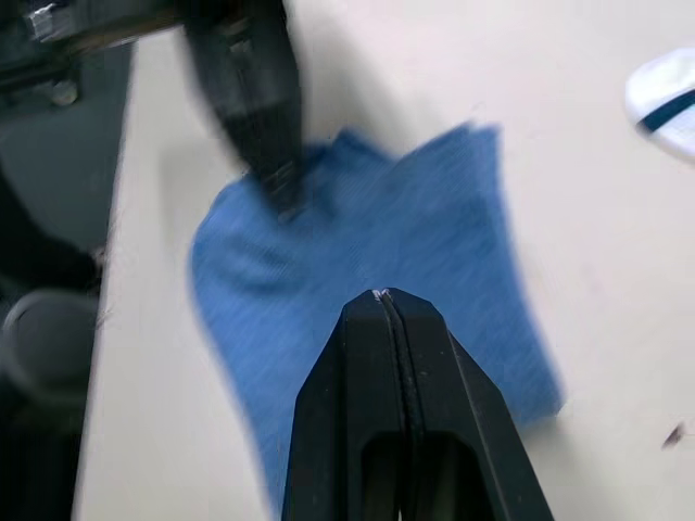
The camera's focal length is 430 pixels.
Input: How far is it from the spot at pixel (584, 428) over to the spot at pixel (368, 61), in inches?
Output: 7.1 inches
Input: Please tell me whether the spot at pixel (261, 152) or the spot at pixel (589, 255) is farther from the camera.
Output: The spot at pixel (589, 255)
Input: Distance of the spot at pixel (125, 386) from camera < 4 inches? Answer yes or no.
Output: No
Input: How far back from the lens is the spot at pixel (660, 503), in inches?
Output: 4.2 inches
